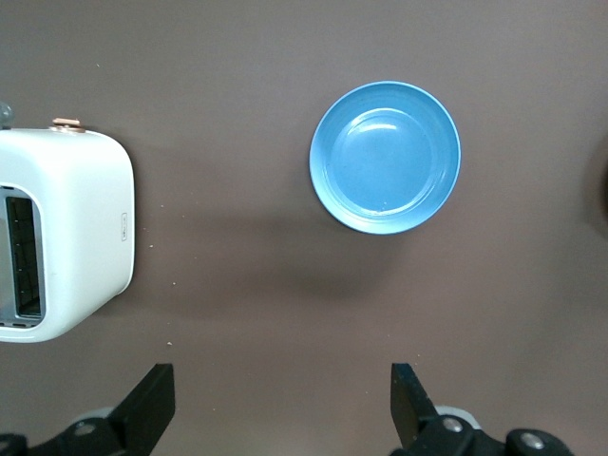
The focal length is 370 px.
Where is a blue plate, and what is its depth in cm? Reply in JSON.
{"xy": [385, 149], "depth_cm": 49.7}
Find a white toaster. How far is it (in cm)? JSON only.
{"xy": [66, 175], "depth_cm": 36.5}
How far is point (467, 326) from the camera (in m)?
0.566
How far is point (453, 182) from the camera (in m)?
0.485
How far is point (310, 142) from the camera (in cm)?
50.0
